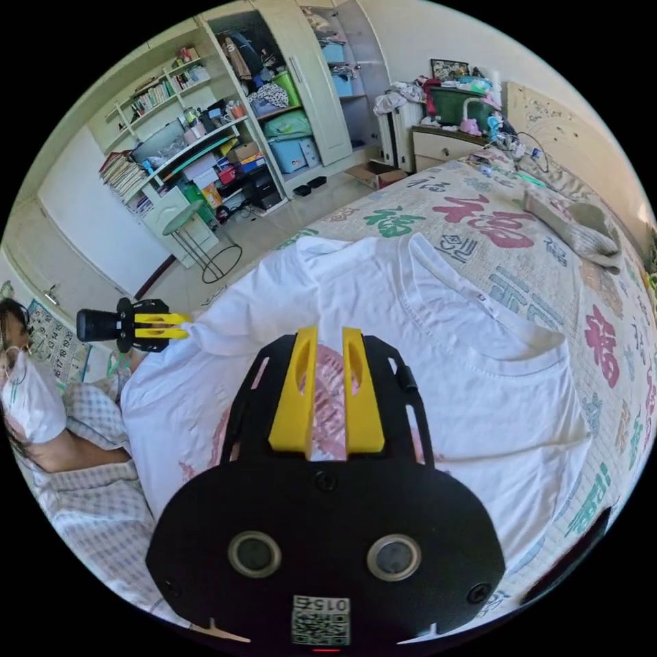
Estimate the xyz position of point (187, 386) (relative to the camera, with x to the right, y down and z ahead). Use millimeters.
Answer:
(-192, 70, 213)

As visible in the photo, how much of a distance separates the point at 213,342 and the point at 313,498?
24.4 centimetres

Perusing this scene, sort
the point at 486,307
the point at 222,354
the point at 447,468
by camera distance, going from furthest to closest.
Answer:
the point at 222,354 > the point at 486,307 > the point at 447,468

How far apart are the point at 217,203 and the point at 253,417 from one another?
1951mm

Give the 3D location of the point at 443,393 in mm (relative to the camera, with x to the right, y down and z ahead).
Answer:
(96, 49, 141)

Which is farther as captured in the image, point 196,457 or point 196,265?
point 196,265

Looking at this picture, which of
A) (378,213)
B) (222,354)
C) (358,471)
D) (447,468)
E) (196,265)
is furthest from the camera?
(196,265)

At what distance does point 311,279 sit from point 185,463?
286 mm

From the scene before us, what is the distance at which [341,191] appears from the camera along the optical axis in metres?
1.277

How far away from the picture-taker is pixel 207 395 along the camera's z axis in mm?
201

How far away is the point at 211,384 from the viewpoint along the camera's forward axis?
207 mm

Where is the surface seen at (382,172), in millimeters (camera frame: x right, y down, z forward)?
(356, -1098, 1004)

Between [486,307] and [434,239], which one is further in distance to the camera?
[434,239]

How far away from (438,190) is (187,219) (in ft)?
3.758

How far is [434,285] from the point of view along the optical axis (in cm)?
19.1

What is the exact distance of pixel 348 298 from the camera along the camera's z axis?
0.709ft

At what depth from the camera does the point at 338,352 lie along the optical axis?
18.7cm

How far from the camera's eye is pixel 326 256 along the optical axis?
0.260 meters

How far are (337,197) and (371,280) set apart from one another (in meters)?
1.403

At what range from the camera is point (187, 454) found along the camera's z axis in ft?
0.552

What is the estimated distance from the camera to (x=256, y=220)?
4.538 feet

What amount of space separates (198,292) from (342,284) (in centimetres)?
131.6

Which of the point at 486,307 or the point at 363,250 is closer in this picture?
the point at 486,307
